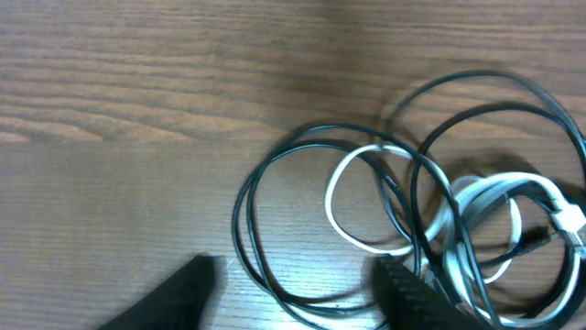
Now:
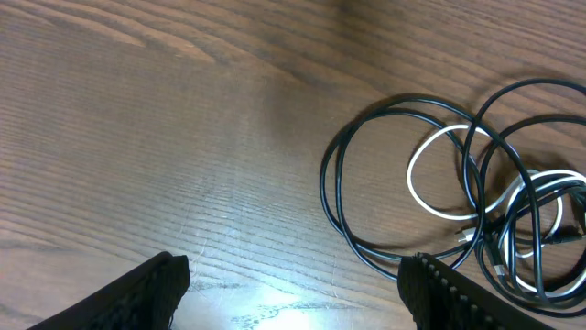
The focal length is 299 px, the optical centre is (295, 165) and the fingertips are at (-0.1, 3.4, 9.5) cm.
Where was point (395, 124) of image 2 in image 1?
[302, 158]
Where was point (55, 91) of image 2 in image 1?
out of view
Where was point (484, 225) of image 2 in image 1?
[427, 254]
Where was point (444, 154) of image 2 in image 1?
[365, 179]
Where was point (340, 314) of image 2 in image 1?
out of view
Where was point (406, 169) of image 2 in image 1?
[324, 206]
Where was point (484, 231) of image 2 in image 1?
[429, 260]
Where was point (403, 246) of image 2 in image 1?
[344, 293]
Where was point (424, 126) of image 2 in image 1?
[334, 154]
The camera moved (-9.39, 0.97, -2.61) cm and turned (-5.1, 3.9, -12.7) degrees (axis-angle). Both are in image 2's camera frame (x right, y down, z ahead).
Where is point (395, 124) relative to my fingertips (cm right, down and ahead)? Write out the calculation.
Match in image 1: (302, 158)
Lens distortion: small
Corrected for the turn = (302, 158) rotated by (5.1, -3.9, 12.7) degrees = (286, 131)
Disparity in x = 286 - 395 = -109 px
Pixels from centre = 286 - 295 = -9 px
Depth = (focal length · move right - pixels from centre · move ahead) / disparity = (299 · (-9.39) - (-9) · (-2.61)) / (-109) = (-2807.61 - 23.49) / (-109) = -2831.1 / (-109) = 26.0 cm
Right of the camera = (x - centre x) · depth / focal length = (395 - 295) · 26.0 / 299 = 8.7 cm
Down from the camera = (y - centre y) · depth / focal length = (124 - 165) · 26.0 / 299 = -3.6 cm
From the fingertips = (right, down, depth) - fingertips = (8.7, -3.6, 26.0) - (-0.1, 3.4, 9.5) = (8.8, -7.0, 16.5) cm
Would the fingertips close on that exact spot? no
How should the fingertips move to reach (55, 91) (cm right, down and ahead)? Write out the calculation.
Match in image 1: out of view, so can't triangulate
Depth by eye ≈ 24.4 cm
Right of the camera ≈ -19.9 cm
Down from the camera ≈ -6.2 cm
From the fingertips = (right, down, depth) - fingertips = (-19.9, -6.2, 24.4) - (-0.1, 3.4, 9.5) = (-19.8, -9.6, 14.9) cm
Would the fingertips close on that exact spot? no
